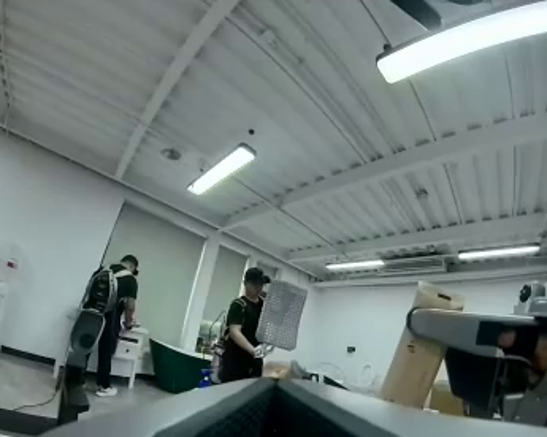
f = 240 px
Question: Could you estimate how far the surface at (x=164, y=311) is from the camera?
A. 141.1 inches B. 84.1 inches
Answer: A

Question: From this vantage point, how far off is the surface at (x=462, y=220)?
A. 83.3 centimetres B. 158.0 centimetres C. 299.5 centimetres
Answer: C

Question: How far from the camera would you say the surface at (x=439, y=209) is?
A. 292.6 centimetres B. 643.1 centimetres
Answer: A

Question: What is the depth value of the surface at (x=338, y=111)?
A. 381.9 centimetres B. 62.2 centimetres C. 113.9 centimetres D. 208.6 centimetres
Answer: D

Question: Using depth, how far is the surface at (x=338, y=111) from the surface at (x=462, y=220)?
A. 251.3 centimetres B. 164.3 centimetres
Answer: A

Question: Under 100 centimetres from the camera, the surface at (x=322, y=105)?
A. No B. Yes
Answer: A

